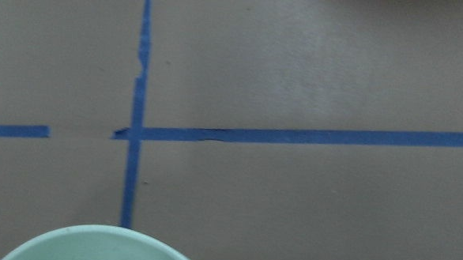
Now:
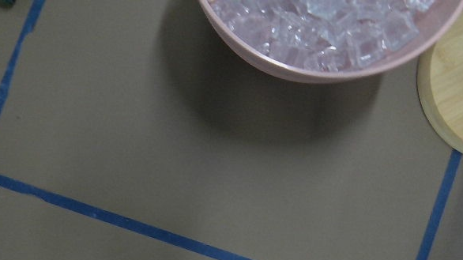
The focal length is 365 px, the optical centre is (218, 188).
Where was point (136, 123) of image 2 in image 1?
[300, 25]
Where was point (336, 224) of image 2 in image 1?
out of view
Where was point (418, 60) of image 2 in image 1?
out of view
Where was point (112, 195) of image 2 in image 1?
[300, 110]
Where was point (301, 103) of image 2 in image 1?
out of view
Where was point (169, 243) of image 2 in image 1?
[392, 144]
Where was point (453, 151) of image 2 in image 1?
out of view
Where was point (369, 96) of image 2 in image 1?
out of view
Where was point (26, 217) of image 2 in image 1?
[208, 166]
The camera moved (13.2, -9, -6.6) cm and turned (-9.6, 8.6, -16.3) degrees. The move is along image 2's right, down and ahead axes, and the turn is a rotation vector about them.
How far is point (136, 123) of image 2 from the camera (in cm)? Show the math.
Same point in image 1: (300, 25)
Lens distortion: small
Without the rotation = (300, 25) rotated by (9.6, -8.6, 16.3) degrees = (302, -23)
Shift in x = 302 - 136 = 166 px
Pixels from centre = 302 - 218 = 84 px
Depth = (focal length * move right - pixels from centre * move ahead) / shift = (365 * 13.2 - 84 * (-6.6)) / 166 = (4818 - (-554.4)) / 166 = 5372.4 / 166 = 32.4 cm
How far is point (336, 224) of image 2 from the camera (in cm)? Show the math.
Same point in image 1: out of view, so can't triangulate
Depth by eye ≈ 32.7 cm
